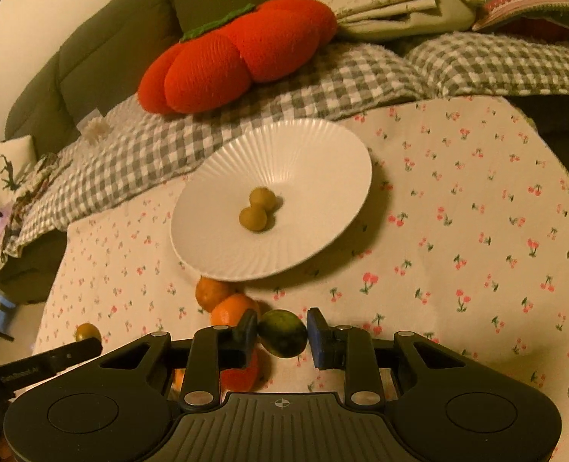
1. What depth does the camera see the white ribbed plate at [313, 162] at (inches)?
I'd estimate 11.9 inches.
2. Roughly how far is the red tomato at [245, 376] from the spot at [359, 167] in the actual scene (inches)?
Somewhere around 7.9 inches.
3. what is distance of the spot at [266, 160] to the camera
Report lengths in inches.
Looks like 13.1 inches.
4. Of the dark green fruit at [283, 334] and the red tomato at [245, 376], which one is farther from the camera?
That's the red tomato.
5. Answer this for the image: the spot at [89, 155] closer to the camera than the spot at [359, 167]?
nope
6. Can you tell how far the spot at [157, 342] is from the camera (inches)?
3.2 inches or so.
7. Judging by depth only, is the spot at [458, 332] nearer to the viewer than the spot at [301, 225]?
yep
